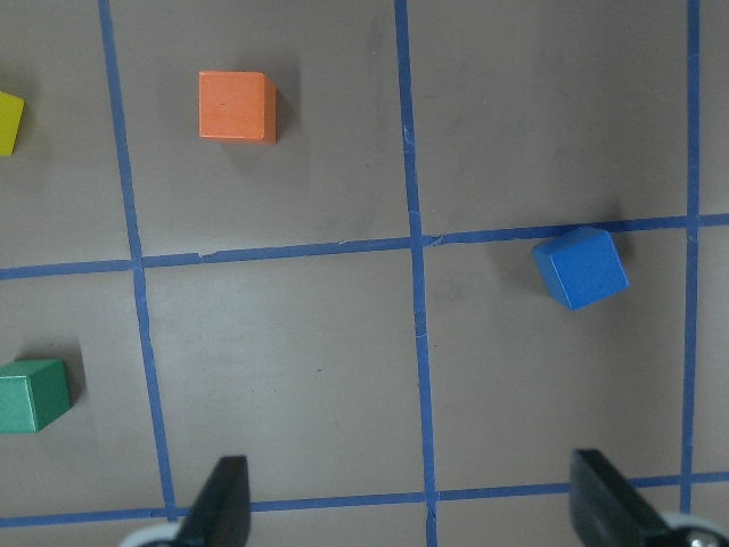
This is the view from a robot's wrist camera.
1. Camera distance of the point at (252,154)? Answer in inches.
Approximately 17.7 inches.
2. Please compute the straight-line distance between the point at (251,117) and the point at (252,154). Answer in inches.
Close to 2.2 inches.
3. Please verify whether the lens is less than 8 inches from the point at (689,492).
nope
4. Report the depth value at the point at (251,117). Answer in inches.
15.6 inches.
